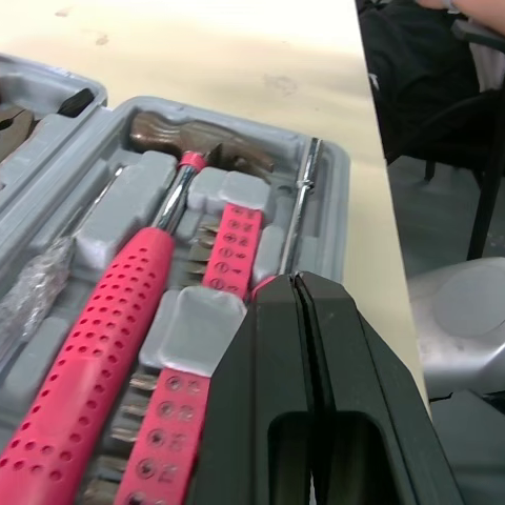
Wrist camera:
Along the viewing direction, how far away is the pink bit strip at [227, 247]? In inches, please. About 6.1 in.
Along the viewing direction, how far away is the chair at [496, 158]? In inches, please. About 31.6 in.
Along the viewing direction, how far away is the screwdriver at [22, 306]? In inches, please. About 5.1 in.
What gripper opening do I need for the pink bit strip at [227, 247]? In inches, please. About 0.7 in.
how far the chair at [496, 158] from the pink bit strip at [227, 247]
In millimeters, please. About 817 mm.
